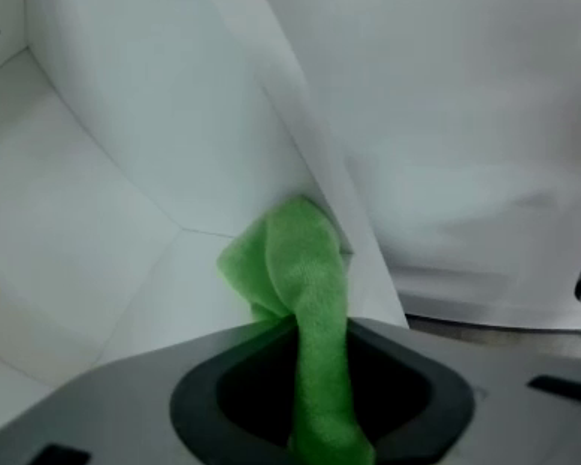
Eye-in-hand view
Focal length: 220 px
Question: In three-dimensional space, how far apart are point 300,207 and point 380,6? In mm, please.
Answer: roughly 360 mm

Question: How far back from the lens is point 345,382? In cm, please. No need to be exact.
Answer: roughly 10 cm

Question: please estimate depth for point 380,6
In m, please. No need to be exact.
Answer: roughly 0.22 m

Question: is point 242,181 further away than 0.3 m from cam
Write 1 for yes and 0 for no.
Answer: 0

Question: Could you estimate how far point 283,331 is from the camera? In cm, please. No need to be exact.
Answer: roughly 10 cm

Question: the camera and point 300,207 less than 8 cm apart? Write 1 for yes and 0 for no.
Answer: 0

